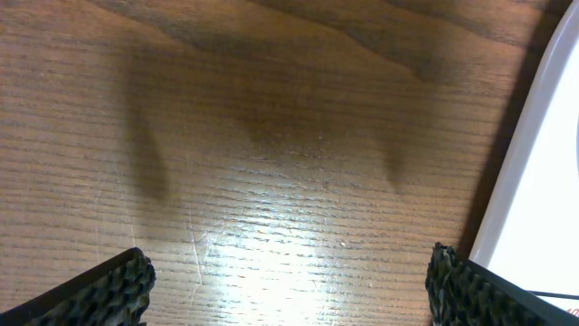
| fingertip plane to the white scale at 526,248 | 1.7 cm |
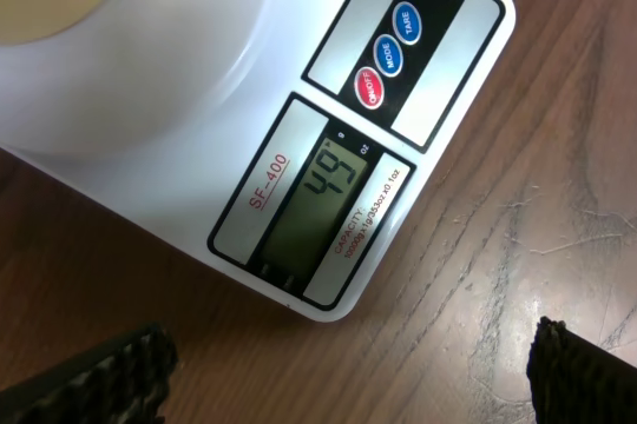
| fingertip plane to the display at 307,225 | 6.1 cm |
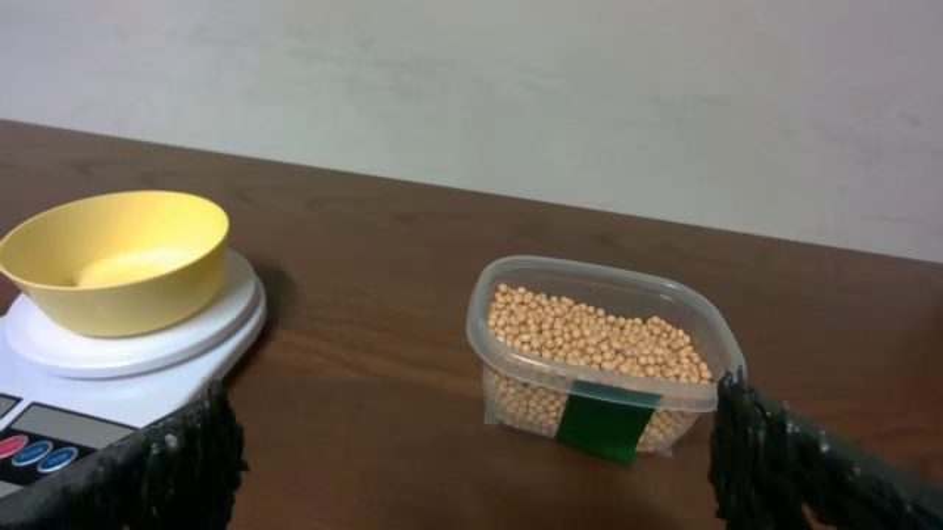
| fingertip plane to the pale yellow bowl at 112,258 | 21.4 cm |
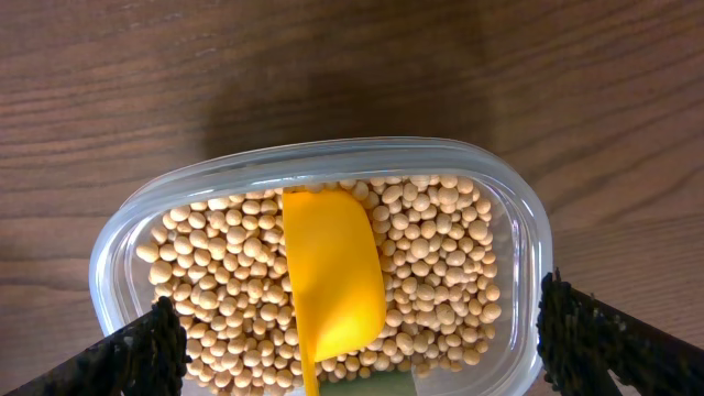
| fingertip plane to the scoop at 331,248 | 3.9 cm |
